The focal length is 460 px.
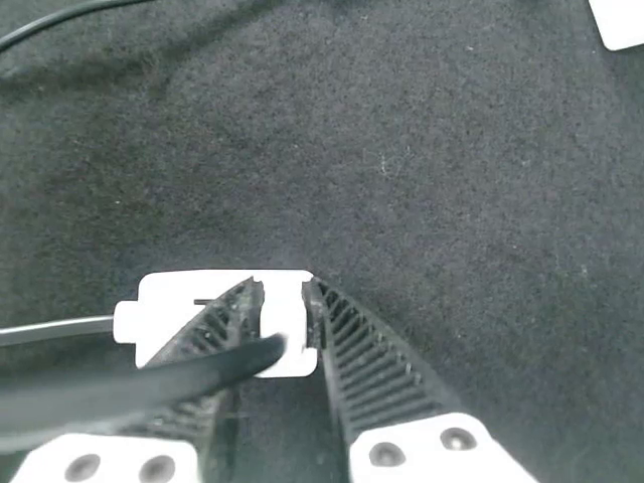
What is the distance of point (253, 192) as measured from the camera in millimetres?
142

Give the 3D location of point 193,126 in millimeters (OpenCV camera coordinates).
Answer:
(-38, -33, 141)

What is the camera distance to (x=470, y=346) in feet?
0.479

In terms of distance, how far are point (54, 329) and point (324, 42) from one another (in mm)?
120

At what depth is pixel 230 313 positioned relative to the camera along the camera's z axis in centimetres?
11.3

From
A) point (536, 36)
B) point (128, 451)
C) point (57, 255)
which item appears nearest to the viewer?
point (128, 451)

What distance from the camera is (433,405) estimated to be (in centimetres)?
8.5

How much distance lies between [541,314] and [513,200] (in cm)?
3.8

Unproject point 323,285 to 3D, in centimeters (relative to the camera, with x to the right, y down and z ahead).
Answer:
(0.2, 1.4, 12.8)

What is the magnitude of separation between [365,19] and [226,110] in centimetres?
5.5

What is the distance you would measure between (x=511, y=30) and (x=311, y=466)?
15.6cm

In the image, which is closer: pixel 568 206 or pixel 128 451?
pixel 128 451

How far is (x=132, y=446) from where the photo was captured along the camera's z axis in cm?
7.3

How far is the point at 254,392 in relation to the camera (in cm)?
13.8

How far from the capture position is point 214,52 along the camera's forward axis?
14.4 centimetres

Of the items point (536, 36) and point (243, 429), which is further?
point (536, 36)

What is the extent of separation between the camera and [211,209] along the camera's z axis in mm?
140
